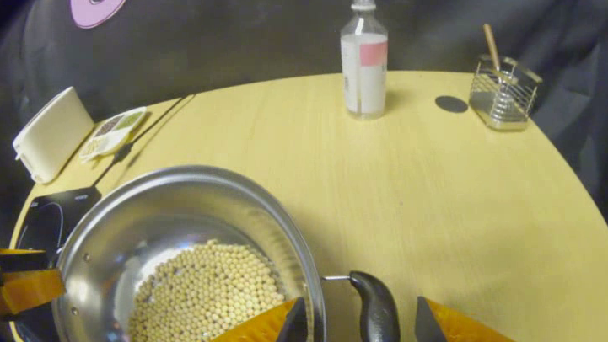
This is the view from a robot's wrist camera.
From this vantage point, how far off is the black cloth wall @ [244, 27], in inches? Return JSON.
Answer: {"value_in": 16}
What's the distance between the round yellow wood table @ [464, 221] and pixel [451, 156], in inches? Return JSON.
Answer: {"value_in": 4}
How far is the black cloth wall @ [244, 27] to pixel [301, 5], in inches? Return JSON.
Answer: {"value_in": 4}
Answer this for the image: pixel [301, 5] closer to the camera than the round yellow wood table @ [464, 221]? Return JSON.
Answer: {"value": false}
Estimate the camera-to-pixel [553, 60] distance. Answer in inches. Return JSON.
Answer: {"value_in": 13}
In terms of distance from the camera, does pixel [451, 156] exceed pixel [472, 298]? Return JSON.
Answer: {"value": true}
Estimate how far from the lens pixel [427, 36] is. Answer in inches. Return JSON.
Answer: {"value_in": 15}
